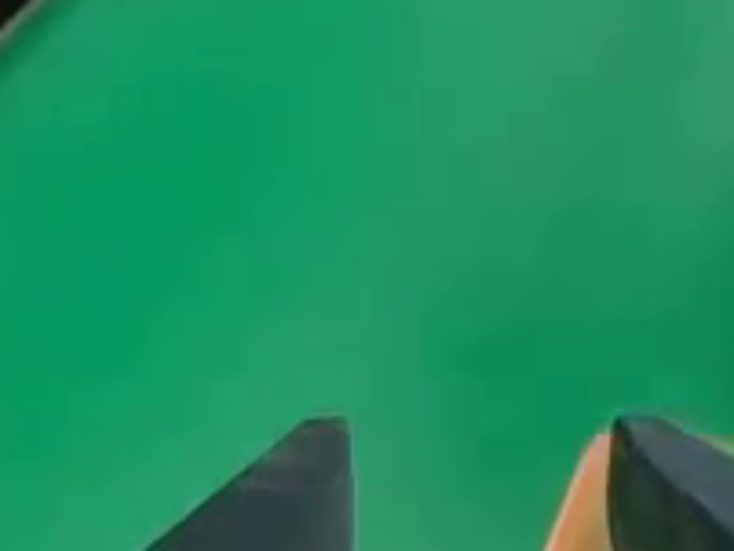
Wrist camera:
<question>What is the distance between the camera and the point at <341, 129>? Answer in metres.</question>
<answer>0.467 m</answer>
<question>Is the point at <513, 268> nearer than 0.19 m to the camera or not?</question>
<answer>No</answer>
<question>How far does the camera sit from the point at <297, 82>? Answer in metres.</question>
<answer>0.482 m</answer>
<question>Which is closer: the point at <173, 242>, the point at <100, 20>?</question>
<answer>The point at <173, 242></answer>
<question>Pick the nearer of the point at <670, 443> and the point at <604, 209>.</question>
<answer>The point at <670, 443></answer>
